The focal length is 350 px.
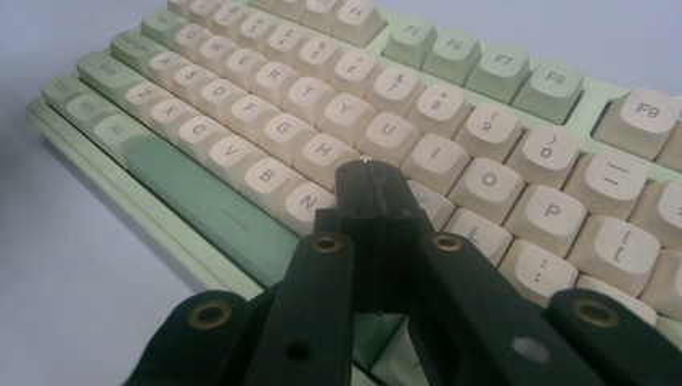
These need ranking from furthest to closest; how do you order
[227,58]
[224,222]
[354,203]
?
1. [227,58]
2. [224,222]
3. [354,203]

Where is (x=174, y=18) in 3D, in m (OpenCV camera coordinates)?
(-0.083, -0.088, 0.175)

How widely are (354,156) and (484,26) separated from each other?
139 mm

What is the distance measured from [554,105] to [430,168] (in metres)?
0.049

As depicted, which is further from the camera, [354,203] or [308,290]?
[354,203]

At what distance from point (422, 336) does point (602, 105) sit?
4.26 inches

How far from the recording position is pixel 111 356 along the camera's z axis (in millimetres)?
120

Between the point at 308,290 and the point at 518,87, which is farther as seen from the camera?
the point at 518,87

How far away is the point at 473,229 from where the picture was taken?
0.101 metres

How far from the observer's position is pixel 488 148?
0.113 meters

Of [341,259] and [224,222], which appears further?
[224,222]

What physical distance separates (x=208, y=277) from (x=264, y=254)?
22mm

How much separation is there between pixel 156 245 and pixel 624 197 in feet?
0.527

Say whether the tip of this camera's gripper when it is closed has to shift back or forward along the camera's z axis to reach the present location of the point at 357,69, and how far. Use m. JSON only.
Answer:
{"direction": "forward", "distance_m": 0.024}

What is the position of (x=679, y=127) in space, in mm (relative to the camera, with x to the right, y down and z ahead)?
(103, -20, 106)

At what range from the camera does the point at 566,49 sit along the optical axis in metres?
0.183

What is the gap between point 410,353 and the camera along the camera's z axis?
0.275 ft

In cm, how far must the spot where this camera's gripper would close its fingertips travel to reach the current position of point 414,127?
3.6

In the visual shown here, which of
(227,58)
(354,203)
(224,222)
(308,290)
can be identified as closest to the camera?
(308,290)

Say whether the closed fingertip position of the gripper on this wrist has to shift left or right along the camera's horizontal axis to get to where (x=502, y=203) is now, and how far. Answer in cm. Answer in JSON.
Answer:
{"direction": "right", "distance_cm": 3.9}

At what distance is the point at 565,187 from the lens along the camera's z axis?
107 millimetres

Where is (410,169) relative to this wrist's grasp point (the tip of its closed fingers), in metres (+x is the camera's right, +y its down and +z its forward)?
(0.015, -0.016, 0.003)

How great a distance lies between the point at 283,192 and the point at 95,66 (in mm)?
122

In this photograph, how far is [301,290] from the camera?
6.1cm

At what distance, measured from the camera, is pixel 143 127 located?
0.470 ft

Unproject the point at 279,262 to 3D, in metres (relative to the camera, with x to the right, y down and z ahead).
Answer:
(-0.018, 0.021, 0.104)

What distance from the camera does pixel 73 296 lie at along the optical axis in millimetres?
133
